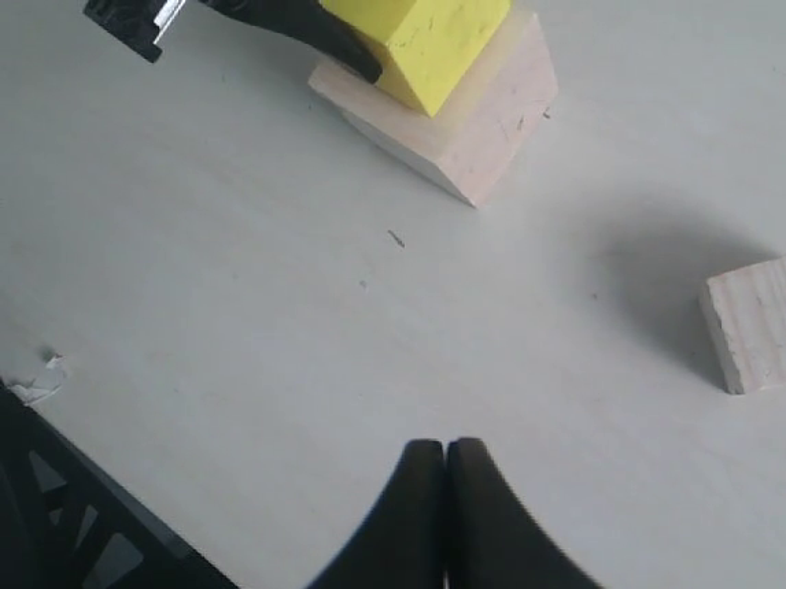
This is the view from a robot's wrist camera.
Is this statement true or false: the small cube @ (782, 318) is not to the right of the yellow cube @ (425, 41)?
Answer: false
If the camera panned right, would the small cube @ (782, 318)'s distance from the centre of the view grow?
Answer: no
